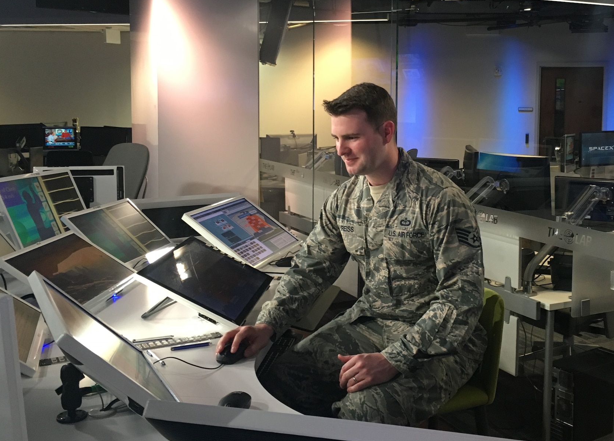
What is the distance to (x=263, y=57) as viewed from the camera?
4.93 metres

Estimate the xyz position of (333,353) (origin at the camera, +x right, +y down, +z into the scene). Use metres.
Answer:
(0.09, 0.45, 2.09)

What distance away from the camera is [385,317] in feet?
7.13

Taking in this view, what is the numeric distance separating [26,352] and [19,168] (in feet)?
22.3

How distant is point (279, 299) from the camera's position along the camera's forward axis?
210cm

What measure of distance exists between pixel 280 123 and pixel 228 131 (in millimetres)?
430

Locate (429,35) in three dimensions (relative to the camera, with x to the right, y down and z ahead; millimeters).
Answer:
(756, -1141, 3797)

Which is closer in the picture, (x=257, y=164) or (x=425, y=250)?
(x=425, y=250)

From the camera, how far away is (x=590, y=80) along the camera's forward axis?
2813 mm

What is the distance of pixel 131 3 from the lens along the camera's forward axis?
217 inches

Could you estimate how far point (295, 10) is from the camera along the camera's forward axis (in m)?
4.66

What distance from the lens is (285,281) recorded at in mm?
2168

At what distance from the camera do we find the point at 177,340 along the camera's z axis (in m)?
1.95

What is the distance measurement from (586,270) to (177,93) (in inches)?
128

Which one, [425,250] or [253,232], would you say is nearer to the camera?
[425,250]

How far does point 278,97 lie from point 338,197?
9.00 feet

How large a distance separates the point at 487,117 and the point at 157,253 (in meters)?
2.00

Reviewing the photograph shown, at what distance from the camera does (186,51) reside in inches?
186

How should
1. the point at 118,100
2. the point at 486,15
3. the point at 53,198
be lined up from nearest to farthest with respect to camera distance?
1. the point at 53,198
2. the point at 486,15
3. the point at 118,100

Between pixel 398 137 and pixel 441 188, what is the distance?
78.9 inches

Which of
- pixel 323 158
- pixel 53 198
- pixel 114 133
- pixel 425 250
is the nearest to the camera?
pixel 425 250

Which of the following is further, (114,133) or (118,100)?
(118,100)

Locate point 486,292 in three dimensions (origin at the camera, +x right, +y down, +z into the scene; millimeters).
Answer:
(626, 249, 2176)
